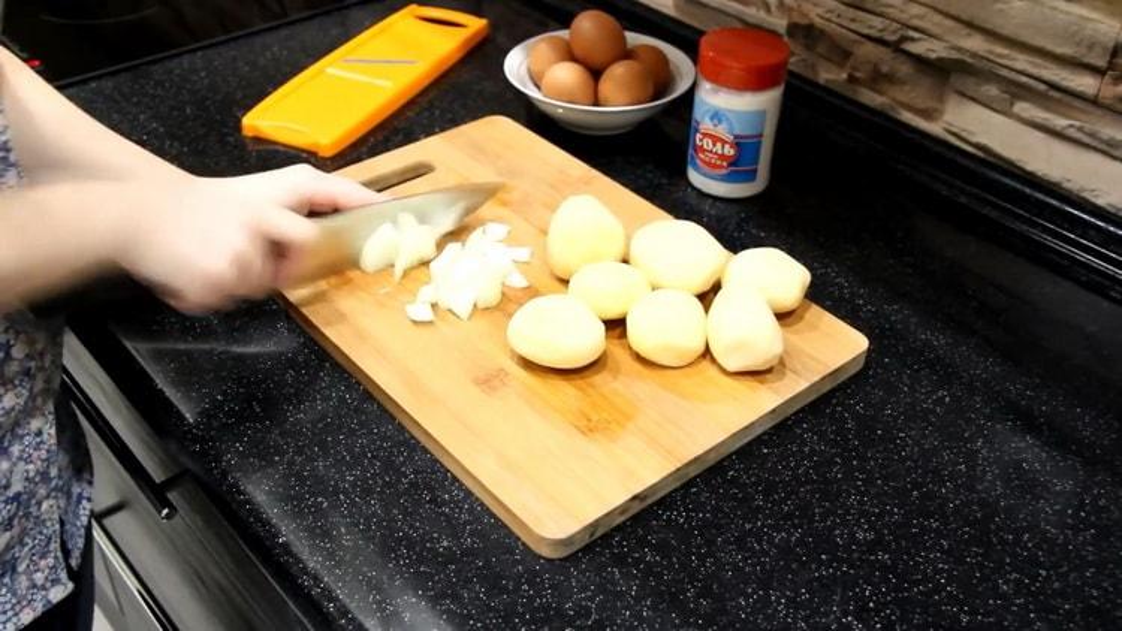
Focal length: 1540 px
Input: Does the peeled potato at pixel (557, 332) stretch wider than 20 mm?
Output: yes
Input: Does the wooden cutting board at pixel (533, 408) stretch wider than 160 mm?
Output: yes
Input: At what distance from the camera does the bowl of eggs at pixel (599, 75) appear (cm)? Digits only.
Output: 136.2
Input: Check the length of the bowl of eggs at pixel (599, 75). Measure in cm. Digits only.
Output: 16.7
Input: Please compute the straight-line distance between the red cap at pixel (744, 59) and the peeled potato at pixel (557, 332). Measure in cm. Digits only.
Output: 28.1
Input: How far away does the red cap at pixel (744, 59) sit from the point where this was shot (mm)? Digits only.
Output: 1203
